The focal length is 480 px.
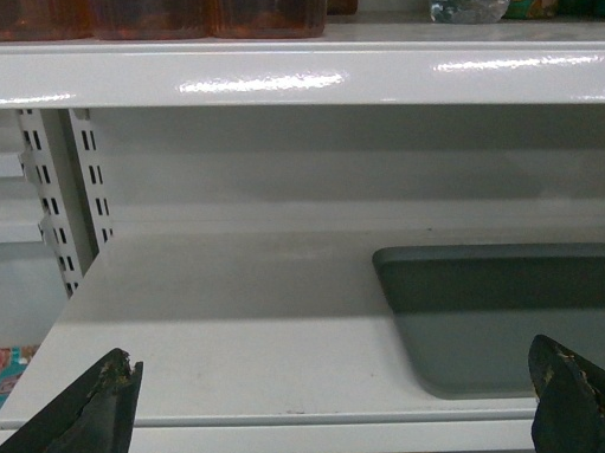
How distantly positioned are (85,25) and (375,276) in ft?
1.367

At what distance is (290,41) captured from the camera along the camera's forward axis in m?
0.272

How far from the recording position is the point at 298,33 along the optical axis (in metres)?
0.299

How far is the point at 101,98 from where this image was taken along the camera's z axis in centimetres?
24.6

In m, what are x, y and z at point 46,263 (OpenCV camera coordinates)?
(-0.379, 0.054, 0.689)

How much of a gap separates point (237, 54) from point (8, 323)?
688mm

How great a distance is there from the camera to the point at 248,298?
0.546 metres

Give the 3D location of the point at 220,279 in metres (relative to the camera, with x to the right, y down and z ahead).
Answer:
(-0.101, 0.066, 0.583)

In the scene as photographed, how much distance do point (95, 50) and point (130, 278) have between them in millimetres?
393

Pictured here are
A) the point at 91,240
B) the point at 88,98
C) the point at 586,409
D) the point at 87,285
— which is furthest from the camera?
the point at 91,240

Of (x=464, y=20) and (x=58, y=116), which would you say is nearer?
(x=464, y=20)

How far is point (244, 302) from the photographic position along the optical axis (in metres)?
0.541

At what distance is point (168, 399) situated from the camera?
40.5 centimetres

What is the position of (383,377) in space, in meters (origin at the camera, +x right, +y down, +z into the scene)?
(0.073, 0.139, 0.432)

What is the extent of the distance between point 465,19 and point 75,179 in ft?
1.761

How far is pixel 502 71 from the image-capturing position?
0.257 m

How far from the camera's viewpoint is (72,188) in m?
0.665

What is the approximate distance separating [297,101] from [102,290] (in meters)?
0.411

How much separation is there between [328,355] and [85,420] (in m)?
0.398

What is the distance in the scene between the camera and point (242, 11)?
0.284m

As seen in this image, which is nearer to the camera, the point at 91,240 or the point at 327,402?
the point at 327,402

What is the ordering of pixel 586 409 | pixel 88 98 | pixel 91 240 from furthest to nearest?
pixel 91 240 > pixel 88 98 > pixel 586 409

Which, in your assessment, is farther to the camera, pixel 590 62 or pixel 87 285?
pixel 87 285
